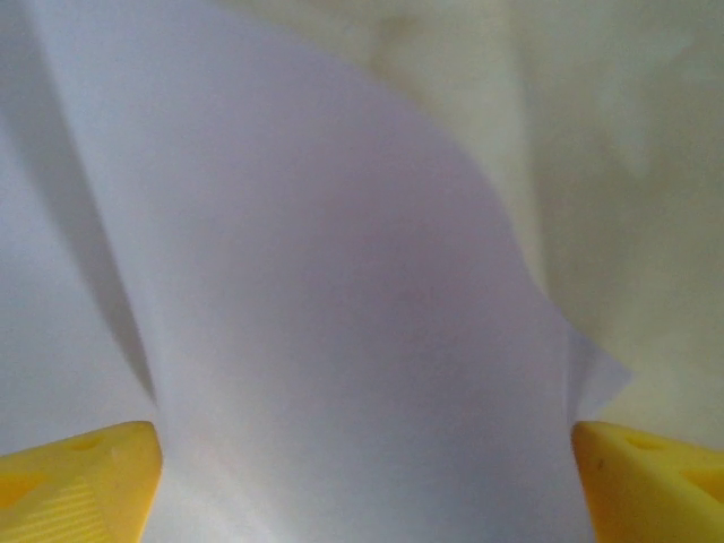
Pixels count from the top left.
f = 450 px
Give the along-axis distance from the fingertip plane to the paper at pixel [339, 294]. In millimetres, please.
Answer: 15 mm.
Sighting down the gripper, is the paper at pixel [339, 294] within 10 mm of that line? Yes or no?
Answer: No.
